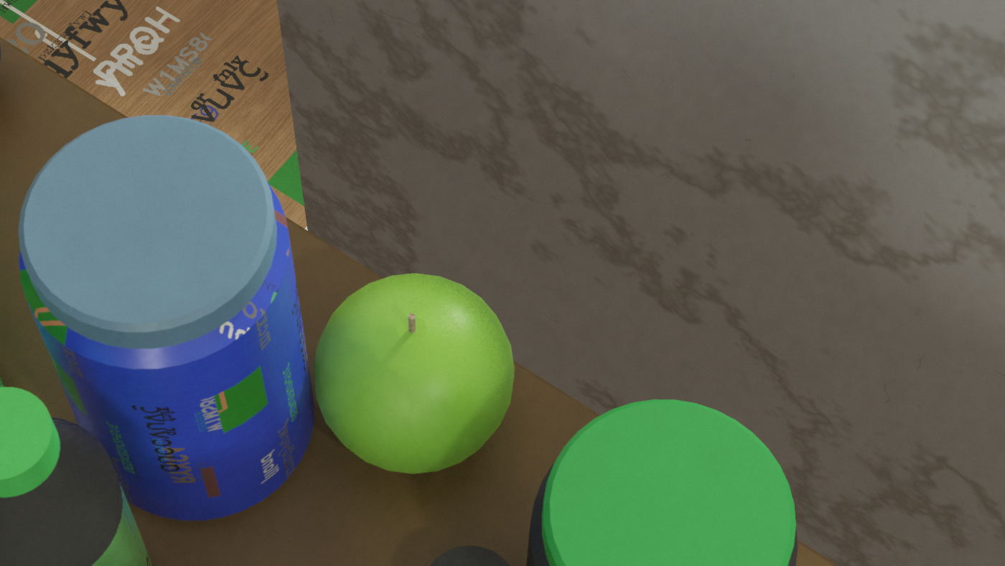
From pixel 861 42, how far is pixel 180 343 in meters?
0.39

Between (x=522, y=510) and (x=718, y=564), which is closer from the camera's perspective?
(x=718, y=564)

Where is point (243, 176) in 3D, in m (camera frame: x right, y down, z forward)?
(-0.082, -0.034, 0.591)

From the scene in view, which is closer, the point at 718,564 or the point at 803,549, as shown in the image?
the point at 718,564

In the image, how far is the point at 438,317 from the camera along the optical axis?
26.10 inches

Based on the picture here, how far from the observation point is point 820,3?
0.84 metres

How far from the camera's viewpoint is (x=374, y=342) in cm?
65.8

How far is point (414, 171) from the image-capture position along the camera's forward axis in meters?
1.21

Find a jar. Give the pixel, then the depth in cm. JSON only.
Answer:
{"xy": [171, 312], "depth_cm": 56.7}

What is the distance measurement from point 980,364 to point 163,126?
0.53 metres

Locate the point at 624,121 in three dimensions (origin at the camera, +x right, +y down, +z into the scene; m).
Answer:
(0.066, -0.087, 1.010)

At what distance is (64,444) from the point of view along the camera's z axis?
0.57 metres

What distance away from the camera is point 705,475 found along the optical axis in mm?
595

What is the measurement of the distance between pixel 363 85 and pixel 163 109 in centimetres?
59.6

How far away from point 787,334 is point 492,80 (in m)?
0.22

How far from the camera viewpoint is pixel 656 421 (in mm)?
604

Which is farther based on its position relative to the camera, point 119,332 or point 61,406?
point 61,406

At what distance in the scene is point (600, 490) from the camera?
59.2 cm
